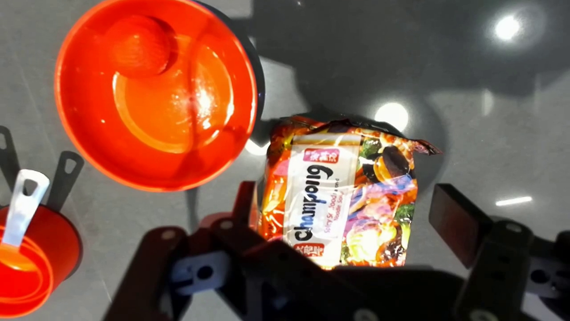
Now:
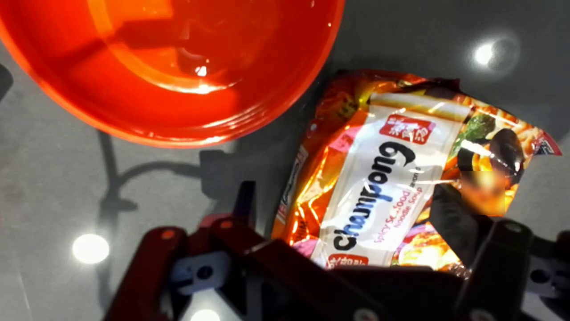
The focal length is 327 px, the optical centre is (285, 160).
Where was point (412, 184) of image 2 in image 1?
[336, 190]
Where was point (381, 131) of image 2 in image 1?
[304, 159]
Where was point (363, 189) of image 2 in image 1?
[304, 197]
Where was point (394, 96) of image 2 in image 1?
[307, 136]
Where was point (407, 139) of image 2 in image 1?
[324, 161]
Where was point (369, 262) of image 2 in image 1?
[325, 247]
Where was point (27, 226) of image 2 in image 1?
[103, 249]
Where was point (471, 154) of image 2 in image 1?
[371, 165]
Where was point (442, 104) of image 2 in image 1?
[341, 135]
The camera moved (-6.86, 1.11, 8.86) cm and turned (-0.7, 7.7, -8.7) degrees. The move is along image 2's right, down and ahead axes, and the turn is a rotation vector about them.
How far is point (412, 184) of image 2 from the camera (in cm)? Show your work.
In image 1: (336, 190)
Lens distortion: small
Corrected for the turn = (336, 190) rotated by (0.7, -7.7, 8.7) degrees = (287, 190)
Shift in x = 287 - 412 = -125 px
Pixels from centre = 287 - 285 = 2 px
Depth = (focal length * move right - pixels from centre * move ahead) / shift = (327 * (-6.86) - 2 * 8.86) / (-125) = (-2243.22 - 17.72) / (-125) = -2260.94 / (-125) = 18.1 cm
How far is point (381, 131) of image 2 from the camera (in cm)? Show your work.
In image 1: (304, 159)
Lens distortion: small
Corrected for the turn = (304, 159) rotated by (0.7, -7.7, 8.7) degrees = (260, 155)
Shift in x = 260 - 381 = -121 px
Pixels from centre = 260 - 285 = -25 px
Depth = (focal length * move right - pixels from centre * move ahead) / shift = (327 * (-6.86) - (-25) * 8.86) / (-121) = (-2243.22 - (-221.5)) / (-121) = -2021.72 / (-121) = 16.7 cm
